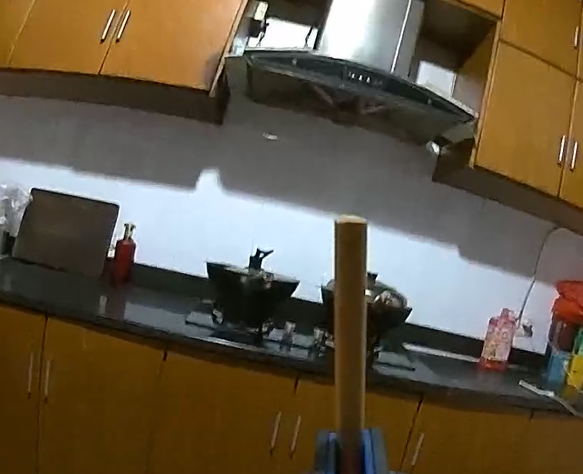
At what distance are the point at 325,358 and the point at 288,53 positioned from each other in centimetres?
96.5

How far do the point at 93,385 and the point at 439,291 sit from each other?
141.1 centimetres

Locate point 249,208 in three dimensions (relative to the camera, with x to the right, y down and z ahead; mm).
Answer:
(-168, -118, 1897)

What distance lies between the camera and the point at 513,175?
5.213 feet

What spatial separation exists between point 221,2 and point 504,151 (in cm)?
114.2

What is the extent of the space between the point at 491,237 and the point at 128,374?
5.168 feet

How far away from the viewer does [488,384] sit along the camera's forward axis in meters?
1.46

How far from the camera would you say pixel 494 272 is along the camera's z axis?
1.96 metres

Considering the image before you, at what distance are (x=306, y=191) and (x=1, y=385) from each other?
1342 mm

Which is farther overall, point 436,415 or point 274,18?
point 274,18

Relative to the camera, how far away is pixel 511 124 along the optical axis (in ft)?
5.23

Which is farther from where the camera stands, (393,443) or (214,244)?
(214,244)

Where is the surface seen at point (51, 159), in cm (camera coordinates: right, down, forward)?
(-104.0, -37.2, 185.2)

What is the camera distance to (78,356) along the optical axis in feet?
4.14

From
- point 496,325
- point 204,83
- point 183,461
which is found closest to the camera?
point 183,461

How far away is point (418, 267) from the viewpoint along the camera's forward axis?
1934 millimetres

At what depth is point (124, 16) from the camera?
1.51 m

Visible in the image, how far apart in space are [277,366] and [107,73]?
3.752ft

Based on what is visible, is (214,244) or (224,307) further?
(214,244)

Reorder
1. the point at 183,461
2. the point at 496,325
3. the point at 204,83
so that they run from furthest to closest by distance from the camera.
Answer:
the point at 496,325 > the point at 204,83 > the point at 183,461

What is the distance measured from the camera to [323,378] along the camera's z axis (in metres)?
1.31

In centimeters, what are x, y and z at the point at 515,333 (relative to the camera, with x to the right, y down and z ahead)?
(102.2, 41.7, 195.4)

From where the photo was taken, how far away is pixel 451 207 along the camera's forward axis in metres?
1.96
